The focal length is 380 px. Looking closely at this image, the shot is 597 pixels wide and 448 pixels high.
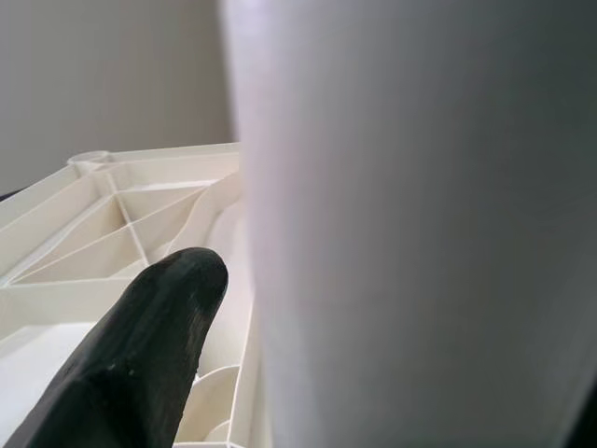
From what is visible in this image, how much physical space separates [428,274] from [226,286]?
51 millimetres

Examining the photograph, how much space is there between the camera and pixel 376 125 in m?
0.06

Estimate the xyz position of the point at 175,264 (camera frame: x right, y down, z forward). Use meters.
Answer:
(-0.026, 0.011, 0.082)

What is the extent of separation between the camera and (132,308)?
0.07 metres

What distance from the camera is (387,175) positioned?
6.1 centimetres

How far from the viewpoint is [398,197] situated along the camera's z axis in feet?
0.20

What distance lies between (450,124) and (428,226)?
0.052 ft

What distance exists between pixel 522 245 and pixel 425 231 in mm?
14

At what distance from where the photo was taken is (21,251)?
30.5 cm

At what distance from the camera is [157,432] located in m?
0.06

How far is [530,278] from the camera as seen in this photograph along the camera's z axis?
0.06 metres

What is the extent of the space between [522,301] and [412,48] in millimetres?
45

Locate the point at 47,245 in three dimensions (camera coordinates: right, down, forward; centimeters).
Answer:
(-21.1, 2.5, 31.8)

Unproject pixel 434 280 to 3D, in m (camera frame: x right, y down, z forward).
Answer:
(0.023, 0.011, 0.062)

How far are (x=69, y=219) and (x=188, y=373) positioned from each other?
347mm

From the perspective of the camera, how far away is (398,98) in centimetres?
5.7

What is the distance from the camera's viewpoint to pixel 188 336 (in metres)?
0.07
